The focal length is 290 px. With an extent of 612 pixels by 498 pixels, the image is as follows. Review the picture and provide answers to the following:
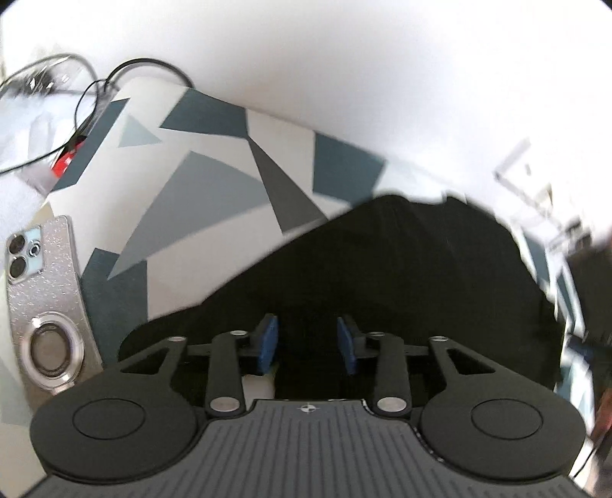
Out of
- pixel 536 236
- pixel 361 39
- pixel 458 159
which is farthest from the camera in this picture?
pixel 536 236

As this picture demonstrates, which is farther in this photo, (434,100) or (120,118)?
(434,100)

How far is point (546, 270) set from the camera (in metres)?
0.444

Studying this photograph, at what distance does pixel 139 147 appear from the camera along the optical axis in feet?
0.832

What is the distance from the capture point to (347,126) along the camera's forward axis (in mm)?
358

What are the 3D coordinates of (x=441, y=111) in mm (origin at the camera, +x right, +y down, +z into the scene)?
(180, -194, 319)

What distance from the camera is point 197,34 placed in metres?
0.245

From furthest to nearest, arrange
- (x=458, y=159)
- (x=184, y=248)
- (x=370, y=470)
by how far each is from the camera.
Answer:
(x=458, y=159) > (x=184, y=248) > (x=370, y=470)

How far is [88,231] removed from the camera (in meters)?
0.199

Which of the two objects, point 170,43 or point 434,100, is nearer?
point 170,43

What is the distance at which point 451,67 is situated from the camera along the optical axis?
262 mm

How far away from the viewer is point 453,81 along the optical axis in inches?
10.95

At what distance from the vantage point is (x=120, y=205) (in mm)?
220

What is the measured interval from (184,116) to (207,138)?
4.9 centimetres

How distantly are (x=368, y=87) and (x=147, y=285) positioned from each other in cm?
32.5

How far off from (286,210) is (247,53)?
8.02 inches

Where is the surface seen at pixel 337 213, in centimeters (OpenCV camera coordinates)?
(2.9, -4.2, 28.6)

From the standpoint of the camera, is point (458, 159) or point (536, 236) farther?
point (536, 236)

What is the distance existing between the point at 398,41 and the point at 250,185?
24.0cm

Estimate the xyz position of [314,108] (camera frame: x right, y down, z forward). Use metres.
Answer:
(0.009, -0.191, 0.338)

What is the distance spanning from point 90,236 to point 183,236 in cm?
9.1

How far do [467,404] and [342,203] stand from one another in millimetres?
264

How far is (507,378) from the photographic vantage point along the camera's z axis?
0.201 feet
